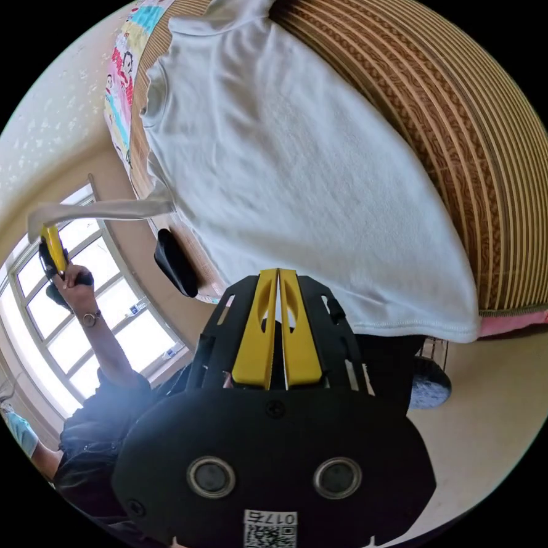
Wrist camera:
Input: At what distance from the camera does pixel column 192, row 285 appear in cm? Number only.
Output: 66.5
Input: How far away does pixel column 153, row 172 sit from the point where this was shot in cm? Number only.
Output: 34.1
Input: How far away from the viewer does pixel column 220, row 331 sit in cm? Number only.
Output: 7.5
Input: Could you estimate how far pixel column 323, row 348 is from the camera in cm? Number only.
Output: 6.8
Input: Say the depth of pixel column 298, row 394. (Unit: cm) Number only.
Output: 4.7
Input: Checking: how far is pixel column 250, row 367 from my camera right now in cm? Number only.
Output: 6.1
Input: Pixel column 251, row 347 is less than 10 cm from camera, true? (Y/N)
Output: Y.
